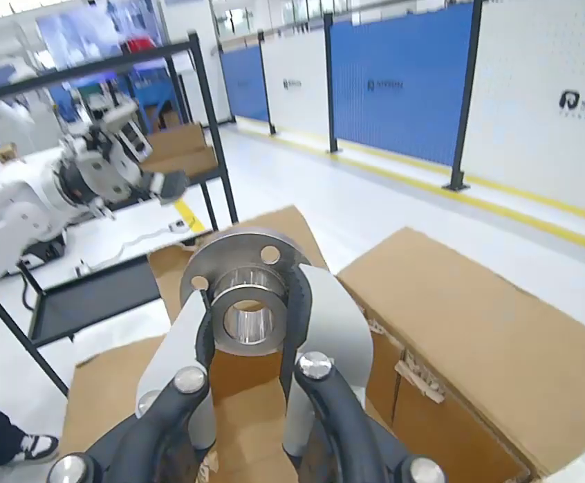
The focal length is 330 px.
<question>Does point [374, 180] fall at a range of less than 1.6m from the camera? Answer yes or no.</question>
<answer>no</answer>
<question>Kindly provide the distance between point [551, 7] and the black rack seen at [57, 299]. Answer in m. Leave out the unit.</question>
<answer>2.51</answer>
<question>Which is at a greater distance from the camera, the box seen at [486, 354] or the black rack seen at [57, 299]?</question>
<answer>black rack</answer>
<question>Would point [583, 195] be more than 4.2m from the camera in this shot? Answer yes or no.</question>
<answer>no</answer>
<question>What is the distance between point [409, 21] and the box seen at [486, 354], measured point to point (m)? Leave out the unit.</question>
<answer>2.54</answer>
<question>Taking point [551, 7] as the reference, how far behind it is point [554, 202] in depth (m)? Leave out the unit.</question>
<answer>0.33</answer>
